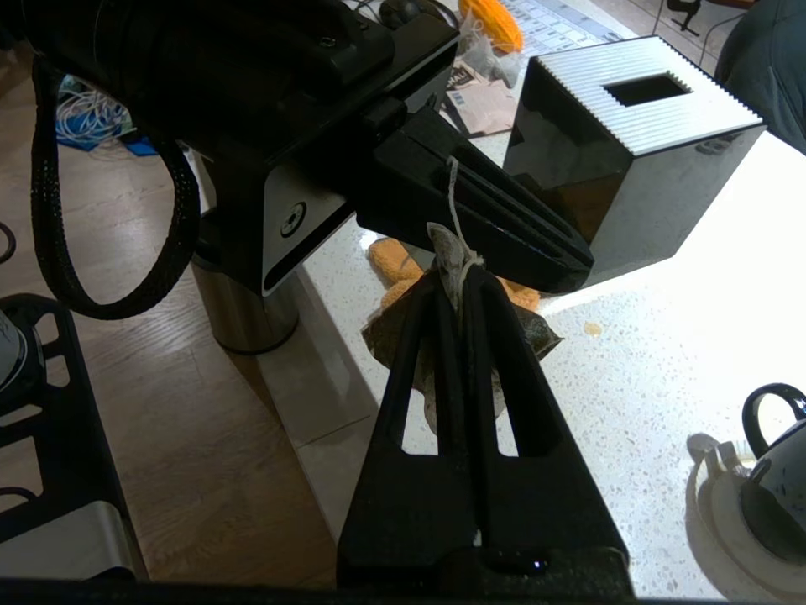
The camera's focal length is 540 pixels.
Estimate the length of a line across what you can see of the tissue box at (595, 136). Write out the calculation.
Real span ≈ 19.2 cm
Endpoints: (525, 82), (699, 218)
Apparent span = √((699 − 525)² + (218 − 82)²) = 221 px
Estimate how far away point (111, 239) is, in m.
1.596
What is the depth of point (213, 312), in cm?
125.5
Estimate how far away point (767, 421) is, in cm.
42.3
